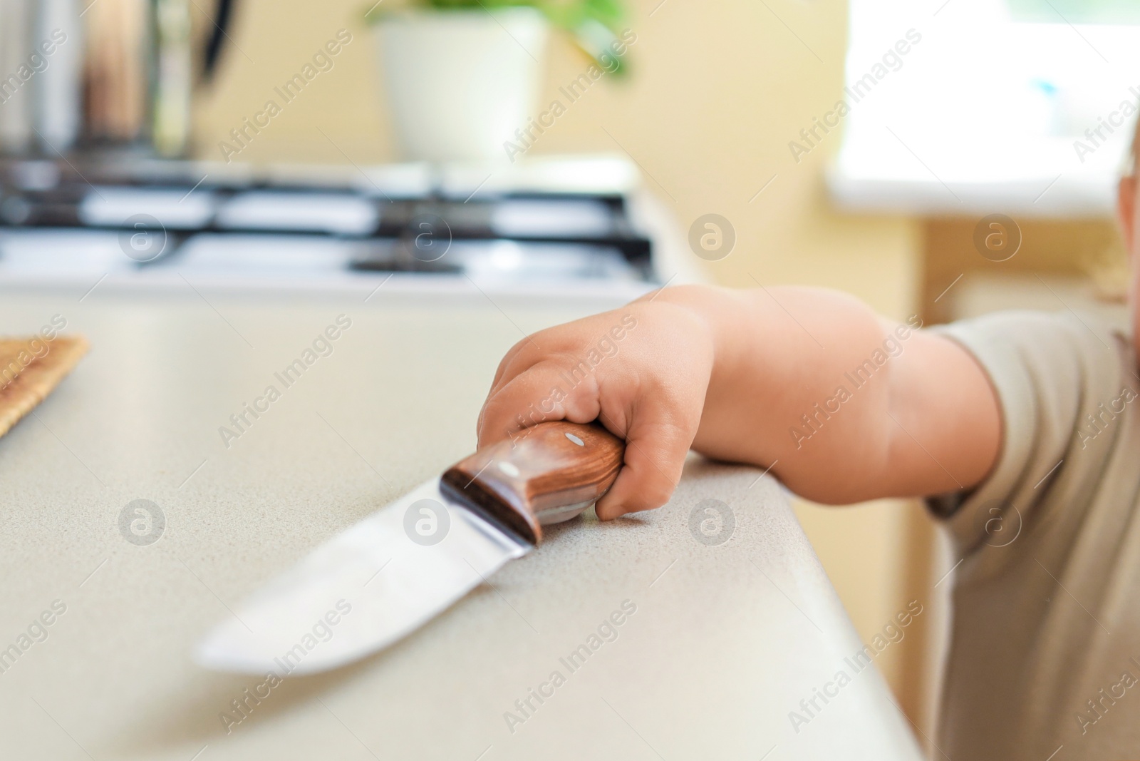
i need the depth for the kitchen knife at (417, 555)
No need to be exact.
Approx. 60 cm
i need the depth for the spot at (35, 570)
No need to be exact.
Approx. 61 cm
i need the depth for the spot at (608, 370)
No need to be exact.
Approx. 70 cm
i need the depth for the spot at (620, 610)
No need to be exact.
Approx. 59 cm
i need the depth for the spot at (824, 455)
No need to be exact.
Approx. 86 cm
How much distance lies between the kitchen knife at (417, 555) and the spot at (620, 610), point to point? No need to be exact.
Approx. 9 cm
